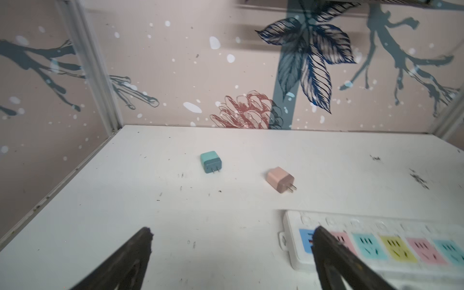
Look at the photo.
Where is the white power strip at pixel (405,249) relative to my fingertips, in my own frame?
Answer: 263 mm to the right / 157 mm down / 86 mm forward
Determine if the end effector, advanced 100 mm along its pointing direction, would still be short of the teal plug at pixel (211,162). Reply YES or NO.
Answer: YES
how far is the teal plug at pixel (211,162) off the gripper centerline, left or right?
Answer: 41 mm to the left
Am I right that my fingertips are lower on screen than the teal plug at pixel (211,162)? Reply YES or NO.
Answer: YES
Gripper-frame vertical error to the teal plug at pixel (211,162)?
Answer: 125 mm down
